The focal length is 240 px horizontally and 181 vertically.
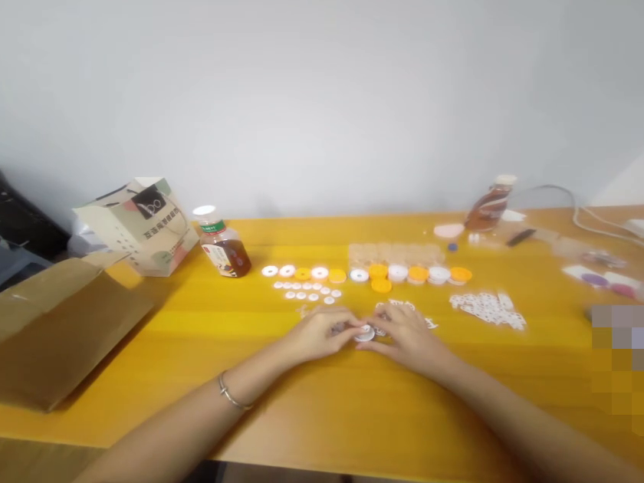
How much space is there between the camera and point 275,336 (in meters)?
0.39

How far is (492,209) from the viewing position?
564 millimetres

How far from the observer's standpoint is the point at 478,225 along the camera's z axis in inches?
24.12

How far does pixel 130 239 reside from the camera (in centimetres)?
41.6

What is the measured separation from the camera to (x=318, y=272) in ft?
1.61

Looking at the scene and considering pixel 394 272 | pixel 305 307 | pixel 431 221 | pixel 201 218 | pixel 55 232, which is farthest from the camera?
pixel 55 232

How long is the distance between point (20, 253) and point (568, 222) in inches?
69.33

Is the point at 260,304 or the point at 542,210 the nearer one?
the point at 260,304

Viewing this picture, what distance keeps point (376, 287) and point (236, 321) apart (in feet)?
0.85

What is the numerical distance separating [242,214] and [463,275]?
110.3 centimetres

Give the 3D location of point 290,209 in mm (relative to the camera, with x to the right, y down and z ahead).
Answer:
(-179, -240, 1320)

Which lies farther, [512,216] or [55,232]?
[55,232]

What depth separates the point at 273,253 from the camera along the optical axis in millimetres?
559

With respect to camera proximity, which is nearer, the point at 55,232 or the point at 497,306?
the point at 497,306

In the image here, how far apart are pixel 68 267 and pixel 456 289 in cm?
60.7

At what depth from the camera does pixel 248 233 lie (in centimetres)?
64.1

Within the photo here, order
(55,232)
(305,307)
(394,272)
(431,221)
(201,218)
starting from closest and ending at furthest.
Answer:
1. (201,218)
2. (305,307)
3. (394,272)
4. (431,221)
5. (55,232)

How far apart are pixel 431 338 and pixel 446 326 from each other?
0.273 ft

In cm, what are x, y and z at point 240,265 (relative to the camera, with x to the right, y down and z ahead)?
(-17.1, 6.7, 49.1)

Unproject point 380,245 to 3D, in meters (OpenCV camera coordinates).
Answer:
(0.120, 0.011, 0.527)

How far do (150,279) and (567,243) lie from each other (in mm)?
889

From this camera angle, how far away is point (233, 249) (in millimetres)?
463

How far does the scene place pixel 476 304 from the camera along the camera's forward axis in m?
0.43
